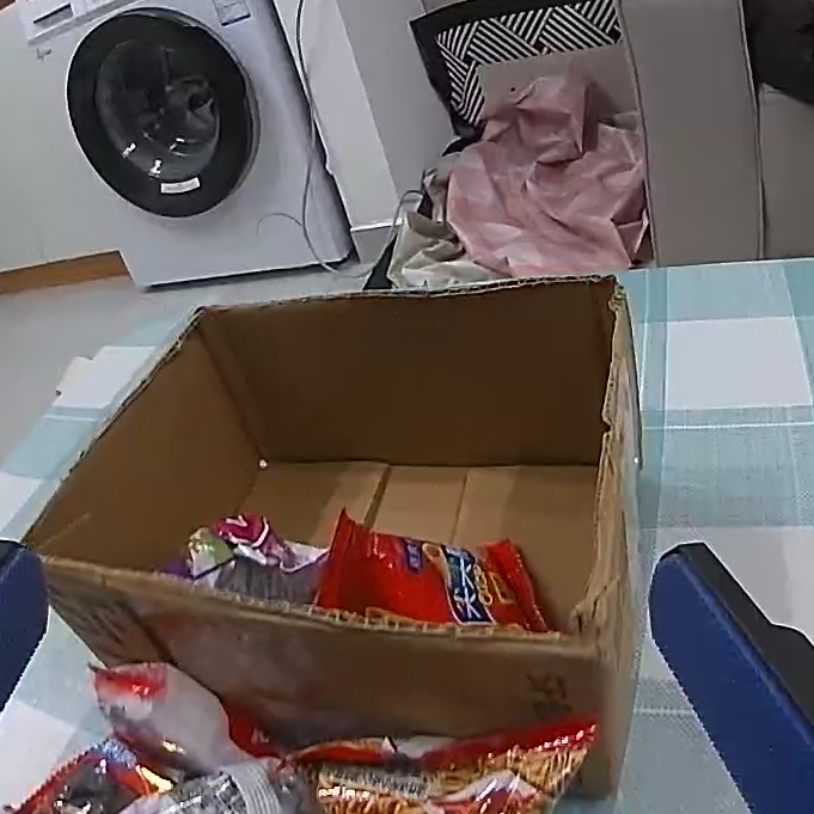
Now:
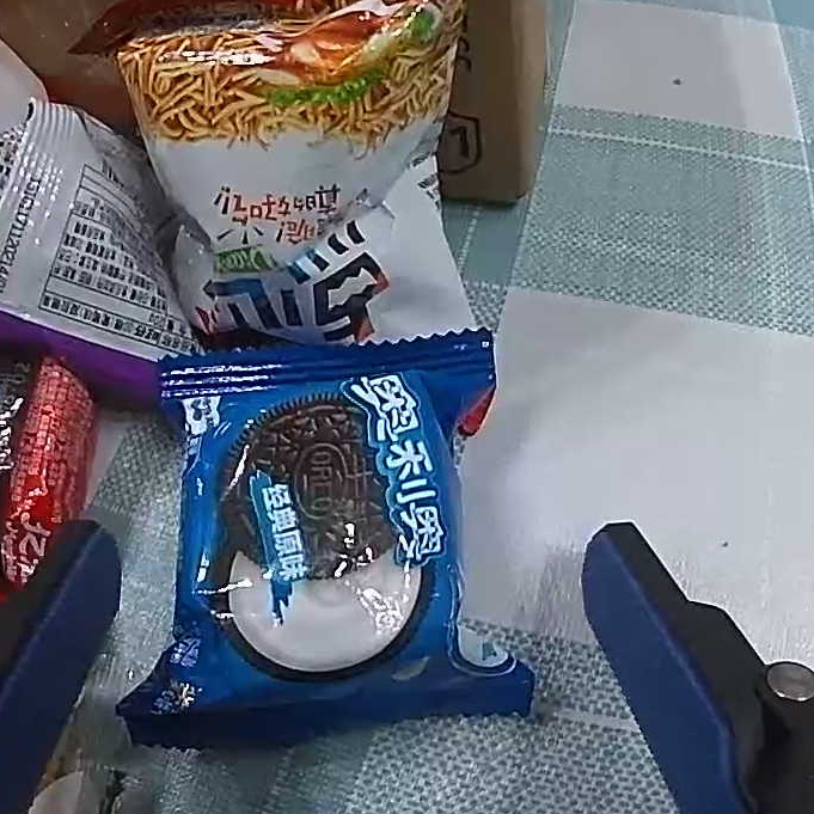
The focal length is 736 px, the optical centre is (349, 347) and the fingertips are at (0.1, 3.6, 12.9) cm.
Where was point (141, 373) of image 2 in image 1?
out of view
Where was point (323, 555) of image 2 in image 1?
out of view
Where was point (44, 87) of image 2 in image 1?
[223, 706]
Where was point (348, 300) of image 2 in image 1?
out of view
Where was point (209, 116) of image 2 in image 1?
out of view
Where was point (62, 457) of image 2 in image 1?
out of view
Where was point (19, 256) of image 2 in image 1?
out of view
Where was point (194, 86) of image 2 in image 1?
out of view
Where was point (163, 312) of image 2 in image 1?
out of view
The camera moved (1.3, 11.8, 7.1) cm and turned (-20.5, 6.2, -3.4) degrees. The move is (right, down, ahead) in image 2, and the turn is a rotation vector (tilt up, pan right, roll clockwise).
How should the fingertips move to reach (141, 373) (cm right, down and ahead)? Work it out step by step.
In image 1: out of view, so can't triangulate
Depth: about 16.1 cm
Right of the camera: about -4.7 cm
Down from the camera: about 0.6 cm
From the fingertips = (right, down, depth) - fingertips = (-4.7, 0.6, 16.1) - (0.1, 3.6, 12.9) = (-4.8, -3.0, 3.2) cm
Between the fingers? no
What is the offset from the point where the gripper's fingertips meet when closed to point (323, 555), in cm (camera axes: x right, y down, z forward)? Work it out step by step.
In image 1: out of view, so can't triangulate
Depth: about 11.9 cm
Right of the camera = (x - centre x) * depth / focal length = (323 - 349) * 11.9 / 736 = -0.4 cm
Down from the camera = (y - centre y) * depth / focal length = (555 - 347) * 11.9 / 736 = 3.4 cm
From the fingertips = (right, down, depth) - fingertips = (-0.4, 3.4, 11.9) - (0.1, 3.6, 12.9) = (-0.5, -0.2, -1.0) cm
Between the fingers? yes
